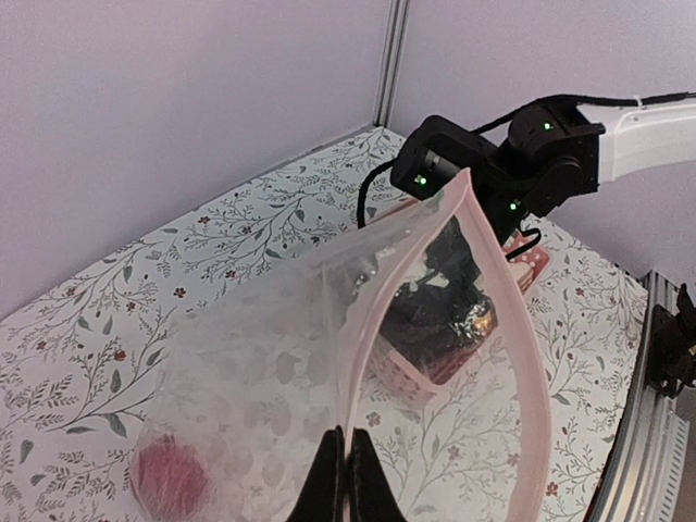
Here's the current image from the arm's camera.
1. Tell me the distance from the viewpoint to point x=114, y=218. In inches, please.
It's about 18.9 inches away.
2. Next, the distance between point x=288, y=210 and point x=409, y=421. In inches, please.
About 14.8 inches apart.
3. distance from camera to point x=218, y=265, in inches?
Roughly 19.6 inches.
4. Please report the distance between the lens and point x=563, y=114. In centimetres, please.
That's 25.2 centimetres.
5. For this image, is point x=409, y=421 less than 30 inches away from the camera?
Yes
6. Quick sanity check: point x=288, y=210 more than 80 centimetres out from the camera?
No
